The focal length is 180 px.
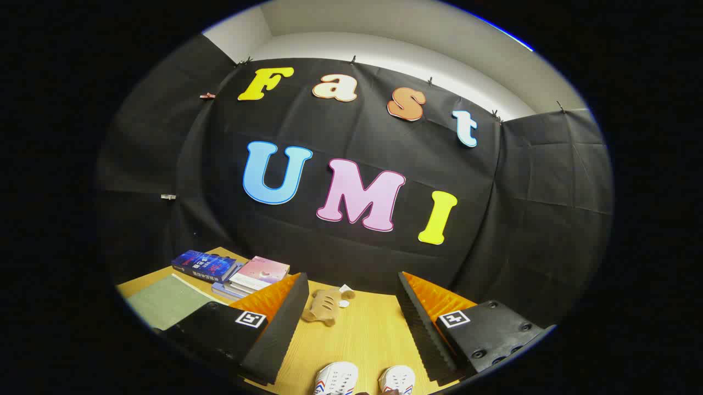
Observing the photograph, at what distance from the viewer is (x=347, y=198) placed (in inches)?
32.79

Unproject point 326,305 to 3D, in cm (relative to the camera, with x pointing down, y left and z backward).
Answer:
(37.9, 9.8, -49.9)

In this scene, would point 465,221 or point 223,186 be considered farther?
point 465,221

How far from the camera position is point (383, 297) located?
71.4 cm

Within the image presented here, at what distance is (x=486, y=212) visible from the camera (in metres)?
0.943

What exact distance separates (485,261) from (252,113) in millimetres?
1765

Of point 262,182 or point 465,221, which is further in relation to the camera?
point 465,221

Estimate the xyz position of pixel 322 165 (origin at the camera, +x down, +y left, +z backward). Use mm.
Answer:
(-210, 159, -826)

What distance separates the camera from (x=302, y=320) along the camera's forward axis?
451 millimetres

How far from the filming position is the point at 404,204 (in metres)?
0.863

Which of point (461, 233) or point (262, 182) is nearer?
point (262, 182)

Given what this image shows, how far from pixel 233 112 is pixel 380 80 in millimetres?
940

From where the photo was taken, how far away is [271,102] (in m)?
0.797

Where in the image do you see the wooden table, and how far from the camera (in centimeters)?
(362, 334), 43.1 centimeters

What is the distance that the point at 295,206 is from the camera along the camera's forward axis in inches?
32.39

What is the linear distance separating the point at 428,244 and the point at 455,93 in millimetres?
1177

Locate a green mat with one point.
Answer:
(165, 302)

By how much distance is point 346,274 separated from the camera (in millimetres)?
851

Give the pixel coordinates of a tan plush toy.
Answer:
(325, 305)

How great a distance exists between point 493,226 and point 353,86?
1.295 metres
